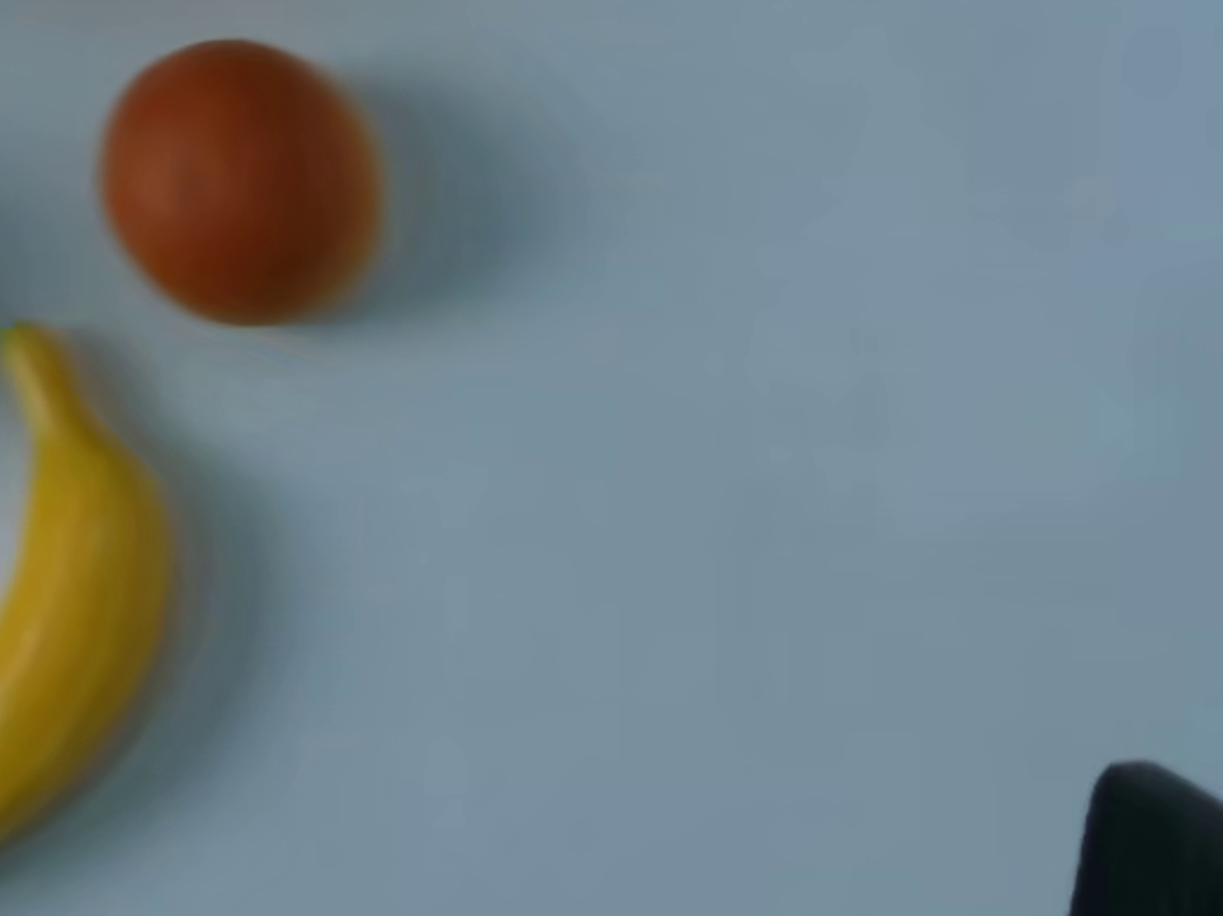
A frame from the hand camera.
> Hey, how wide's the round fruit located at (x=239, y=164)? Tell me briefly.
Around 6.8 centimetres across.
> Distance between the banana located at (x=29, y=711) and the round fruit located at (x=239, y=164) please
Tell me briefly.
It's about 13.6 centimetres.
> Compute the depth of the round fruit located at (x=239, y=164) in camera coordinates. Tell me briefly.
Somewhere near 32.8 centimetres.
